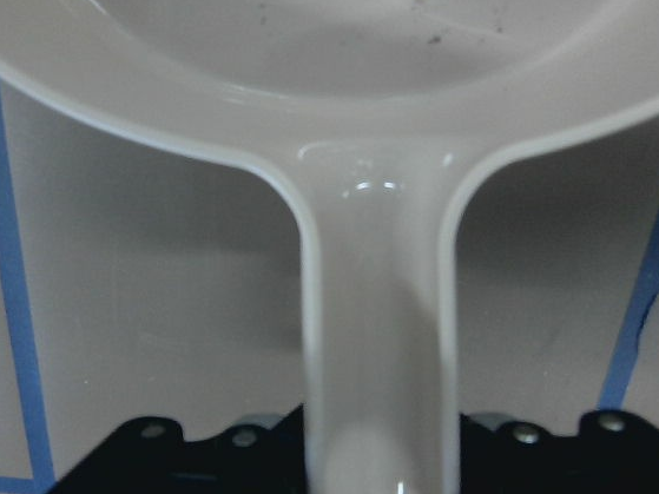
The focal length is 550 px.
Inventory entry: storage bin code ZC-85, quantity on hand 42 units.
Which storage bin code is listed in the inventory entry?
The storage bin code listed is ZC-85.

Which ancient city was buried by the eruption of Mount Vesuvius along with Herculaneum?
Pompeii was buried along with Herculaneum in AD 79.

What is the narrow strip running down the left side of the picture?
It looks like a strip of blue tape stuck on the grey surface.

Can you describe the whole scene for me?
A black gripper at the bottom holds a glossy, pale object with a narrow handle that flares out into a wide, curved part at the top. A few dark specks show near the top edge. Behind it is a plain grey surface with blue lines on the left and right.

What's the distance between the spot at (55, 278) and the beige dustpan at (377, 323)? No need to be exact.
about 13 cm

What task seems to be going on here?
Holding a scoop-like tool by its handle

